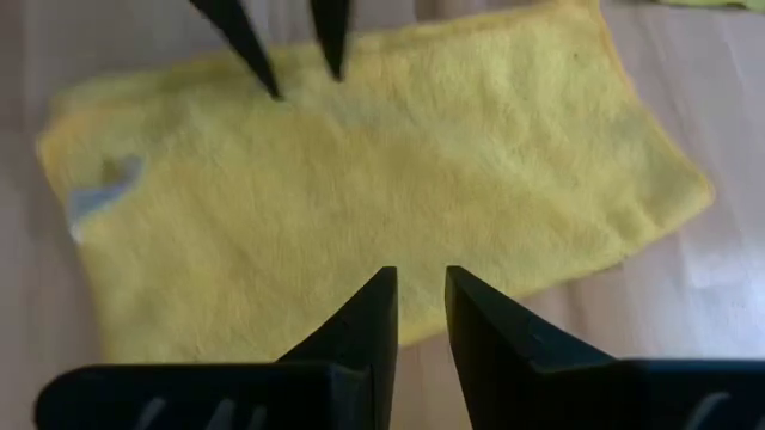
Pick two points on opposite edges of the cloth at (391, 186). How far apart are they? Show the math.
Real span: about 30.5 cm
Endpoints: (75, 235), (670, 143)
Span in the image = sqrt((670 - 75)^2 + (235 - 143)^2) = 602 px
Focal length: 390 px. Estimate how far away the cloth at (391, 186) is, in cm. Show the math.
Distance from the camera = focal length * real span / span in the image = 390 * 30.5 / 602 = 19.8 cm
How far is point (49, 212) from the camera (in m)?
0.15
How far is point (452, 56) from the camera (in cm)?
20.6
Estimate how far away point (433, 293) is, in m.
0.18
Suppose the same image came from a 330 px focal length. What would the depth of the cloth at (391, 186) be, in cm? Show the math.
Distance from the camera = focal length * real span / span in the image = 330 * 30.5 / 602 = 16.7 cm
